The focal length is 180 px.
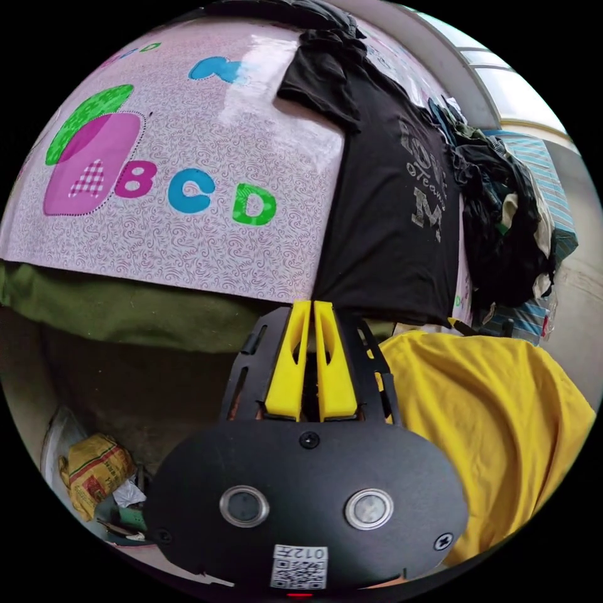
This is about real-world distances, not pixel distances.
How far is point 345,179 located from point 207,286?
22.1 centimetres

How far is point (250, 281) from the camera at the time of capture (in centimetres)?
17.3

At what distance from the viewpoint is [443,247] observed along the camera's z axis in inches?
14.37

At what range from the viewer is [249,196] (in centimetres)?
15.6

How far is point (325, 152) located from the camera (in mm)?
178

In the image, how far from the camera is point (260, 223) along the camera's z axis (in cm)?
16.7

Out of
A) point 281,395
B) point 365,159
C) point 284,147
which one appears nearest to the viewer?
point 281,395

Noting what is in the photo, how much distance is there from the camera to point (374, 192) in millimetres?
235

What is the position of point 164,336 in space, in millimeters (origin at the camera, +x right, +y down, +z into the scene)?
(-145, 32, 149)

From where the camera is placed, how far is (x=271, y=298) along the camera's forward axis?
18.6 cm

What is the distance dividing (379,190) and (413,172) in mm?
165

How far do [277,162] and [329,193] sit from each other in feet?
0.243

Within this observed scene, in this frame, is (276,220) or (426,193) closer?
(276,220)

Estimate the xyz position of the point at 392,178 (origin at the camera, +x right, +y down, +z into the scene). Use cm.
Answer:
(16.5, -23.8, 25.1)

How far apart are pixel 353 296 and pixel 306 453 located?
8.89 inches

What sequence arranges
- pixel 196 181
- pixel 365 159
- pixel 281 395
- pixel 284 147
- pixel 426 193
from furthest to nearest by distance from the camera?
pixel 426 193 → pixel 365 159 → pixel 284 147 → pixel 196 181 → pixel 281 395

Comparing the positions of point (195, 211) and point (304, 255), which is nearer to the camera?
point (195, 211)

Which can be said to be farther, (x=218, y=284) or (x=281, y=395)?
(x=218, y=284)

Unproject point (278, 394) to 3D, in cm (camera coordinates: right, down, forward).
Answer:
(-1.0, 3.5, 6.6)

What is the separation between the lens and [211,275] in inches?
6.09

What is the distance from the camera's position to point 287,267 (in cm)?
18.8

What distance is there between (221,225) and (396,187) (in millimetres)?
312

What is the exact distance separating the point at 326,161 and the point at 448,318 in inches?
21.92
